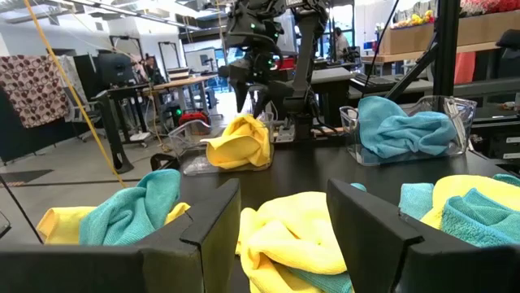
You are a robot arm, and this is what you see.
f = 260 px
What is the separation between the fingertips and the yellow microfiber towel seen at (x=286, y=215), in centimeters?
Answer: The gap from the gripper tips to the yellow microfiber towel seen at (x=286, y=215) is around 21.5 cm.
